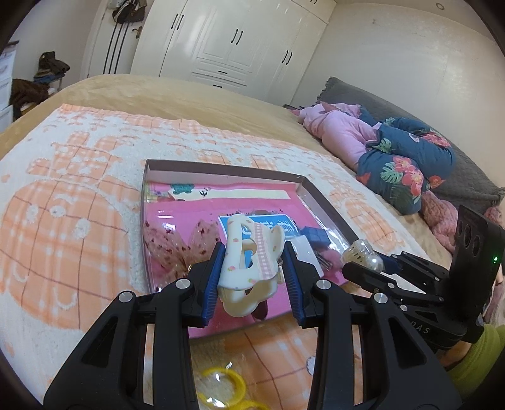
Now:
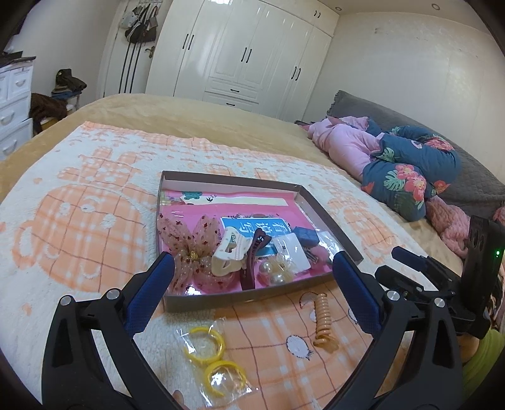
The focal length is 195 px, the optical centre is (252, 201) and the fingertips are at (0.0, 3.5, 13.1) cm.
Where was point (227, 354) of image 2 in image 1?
[247, 392]
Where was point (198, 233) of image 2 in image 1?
[195, 243]
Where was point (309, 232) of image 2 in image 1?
[319, 233]
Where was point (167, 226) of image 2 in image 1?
[156, 237]
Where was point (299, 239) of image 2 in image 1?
[310, 242]
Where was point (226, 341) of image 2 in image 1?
[245, 378]
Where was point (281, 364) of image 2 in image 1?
[303, 389]
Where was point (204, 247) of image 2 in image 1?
[202, 257]
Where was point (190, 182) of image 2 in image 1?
[180, 172]
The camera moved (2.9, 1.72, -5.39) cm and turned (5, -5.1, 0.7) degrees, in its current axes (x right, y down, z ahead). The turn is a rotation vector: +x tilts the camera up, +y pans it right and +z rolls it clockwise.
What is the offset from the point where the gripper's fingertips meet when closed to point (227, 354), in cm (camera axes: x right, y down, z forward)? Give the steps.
Same point in image 1: (247, 392)
Lens distortion: too large to triangulate
Estimated depth: about 14.1 cm
Right of the camera: about -2.4 cm
Down from the camera: about 14.5 cm
Offset = (right, down, depth) - fingertips = (-2.4, 14.5, 14.1) - (0.0, 3.5, 13.1) = (-2.4, 11.0, 1.0) cm
Would the fingertips close on that exact spot? no
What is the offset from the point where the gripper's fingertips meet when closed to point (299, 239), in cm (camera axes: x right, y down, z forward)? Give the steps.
Same point in image 1: (310, 242)
Lens distortion: small
Without the rotation = (310, 242) rotated by (-5, 5.1, -0.7) degrees = (332, 261)
Shift in x = 332 - 299 = 33 px
Pixels from centre = 332 - 252 = 80 px
Depth = (focal length * move right - pixels from centre * move ahead) / shift = (195 * 2.9 - 80 * (-5.39)) / 33 = (565.5 - (-431.2)) / 33 = 996.7 / 33 = 30.2 cm
Right of the camera: about 7.5 cm
Down from the camera: about 6.1 cm
Offset = (right, down, depth) - fingertips = (7.5, 6.1, 30.2) - (0.0, 3.5, 13.1) = (7.5, 2.6, 17.1) cm
Would the fingertips close on that exact spot? no
